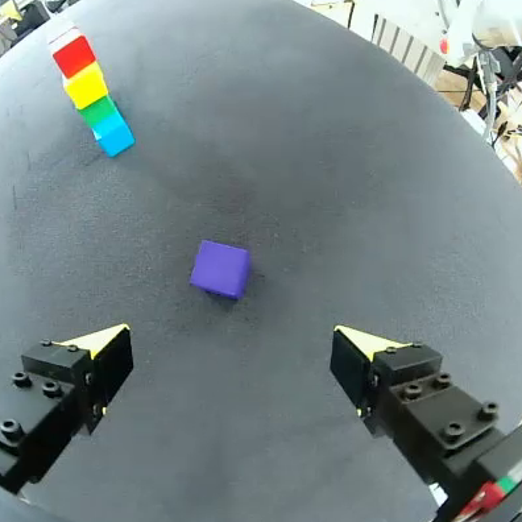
Question: For this image, determine the depth of the purple cube.
A: 35 centimetres B: 17 centimetres
Answer: B

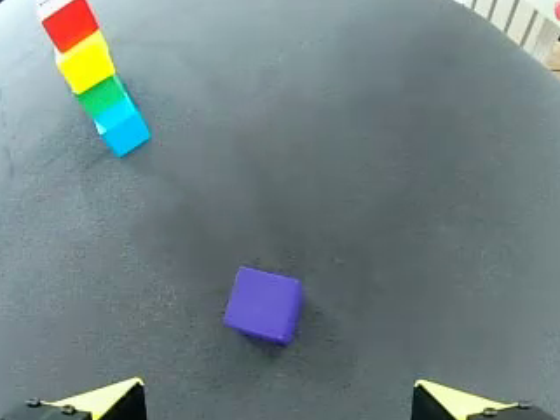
Question: For this image, determine the depth of the purple cube.
A: 30 centimetres B: 50 centimetres C: 17 centimetres
Answer: C

